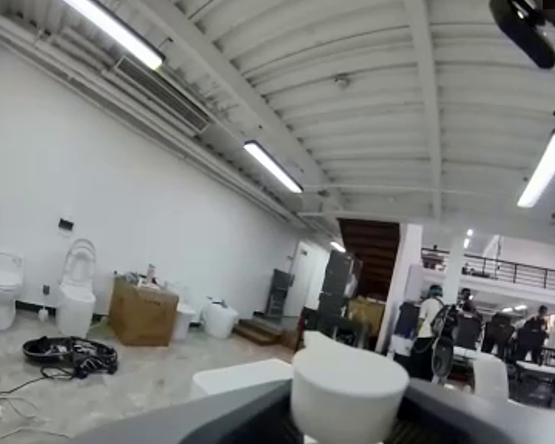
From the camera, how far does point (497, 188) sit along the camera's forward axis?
6.732 ft

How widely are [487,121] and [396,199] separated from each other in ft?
6.802

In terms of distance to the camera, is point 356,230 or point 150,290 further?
point 356,230

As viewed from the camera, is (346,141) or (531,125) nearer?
(531,125)

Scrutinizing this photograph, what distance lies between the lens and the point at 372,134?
92.76 inches

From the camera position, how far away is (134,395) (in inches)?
55.35

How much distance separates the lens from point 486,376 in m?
1.006

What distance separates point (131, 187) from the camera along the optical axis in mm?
3024

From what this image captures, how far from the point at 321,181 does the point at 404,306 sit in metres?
2.366

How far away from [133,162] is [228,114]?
137.6 cm

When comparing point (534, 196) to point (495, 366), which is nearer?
point (495, 366)

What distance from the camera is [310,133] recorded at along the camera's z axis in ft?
9.022

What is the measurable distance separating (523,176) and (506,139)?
2.103 feet

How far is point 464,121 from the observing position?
160.1 centimetres

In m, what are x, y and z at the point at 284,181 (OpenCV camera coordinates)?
(0.088, -0.578, 3.355)

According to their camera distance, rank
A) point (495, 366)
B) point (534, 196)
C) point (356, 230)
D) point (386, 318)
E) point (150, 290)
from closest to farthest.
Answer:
point (495, 366), point (534, 196), point (150, 290), point (386, 318), point (356, 230)

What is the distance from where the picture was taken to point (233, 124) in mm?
3079

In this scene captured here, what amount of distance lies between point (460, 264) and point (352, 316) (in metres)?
1.853

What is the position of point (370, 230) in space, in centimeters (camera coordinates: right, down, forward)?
(183.2, 12.8, 437.9)

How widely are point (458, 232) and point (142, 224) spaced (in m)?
4.537

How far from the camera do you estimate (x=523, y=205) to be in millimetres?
1668

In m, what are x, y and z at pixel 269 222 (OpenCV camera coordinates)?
(-0.182, 0.012, 5.005)

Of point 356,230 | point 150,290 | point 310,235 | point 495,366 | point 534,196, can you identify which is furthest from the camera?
point 310,235
